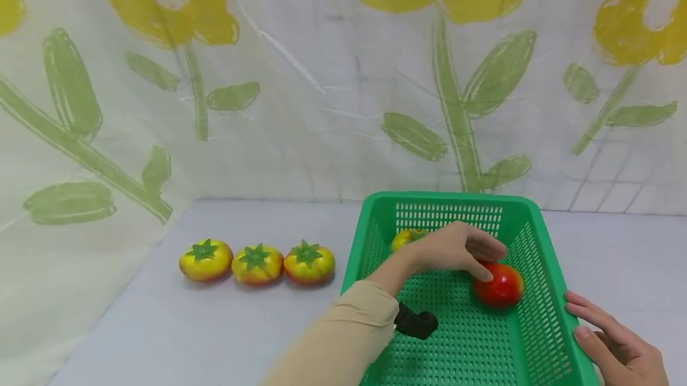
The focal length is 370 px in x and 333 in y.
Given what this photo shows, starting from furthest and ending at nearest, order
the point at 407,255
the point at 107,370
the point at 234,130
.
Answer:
the point at 234,130 > the point at 107,370 > the point at 407,255

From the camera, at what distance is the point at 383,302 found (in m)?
0.353

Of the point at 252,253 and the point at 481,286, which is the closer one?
the point at 481,286

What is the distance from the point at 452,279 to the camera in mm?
542

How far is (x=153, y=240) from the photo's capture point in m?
0.669

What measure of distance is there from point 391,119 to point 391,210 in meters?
0.160

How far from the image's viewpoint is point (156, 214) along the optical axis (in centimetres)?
66.8

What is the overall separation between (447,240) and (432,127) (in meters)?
0.237

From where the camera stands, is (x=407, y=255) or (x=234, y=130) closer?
(x=407, y=255)

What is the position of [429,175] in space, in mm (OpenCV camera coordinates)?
(154, -35, 652)

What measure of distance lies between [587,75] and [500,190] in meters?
0.239

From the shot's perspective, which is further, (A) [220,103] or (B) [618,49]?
(A) [220,103]

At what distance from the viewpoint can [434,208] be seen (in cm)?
56.8

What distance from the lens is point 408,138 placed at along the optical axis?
613 millimetres

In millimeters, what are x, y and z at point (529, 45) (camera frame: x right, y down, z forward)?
(245, -217, 482)

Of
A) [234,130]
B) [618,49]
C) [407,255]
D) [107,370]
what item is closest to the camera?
[407,255]

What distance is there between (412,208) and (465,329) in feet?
0.706

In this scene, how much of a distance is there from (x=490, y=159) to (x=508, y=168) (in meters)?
0.039

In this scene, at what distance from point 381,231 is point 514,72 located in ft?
1.041

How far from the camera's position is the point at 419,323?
0.383 meters

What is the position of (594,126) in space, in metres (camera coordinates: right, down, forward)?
(0.382, -0.115, 0.529)

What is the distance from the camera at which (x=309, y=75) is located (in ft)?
1.877

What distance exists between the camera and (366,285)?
36.8cm
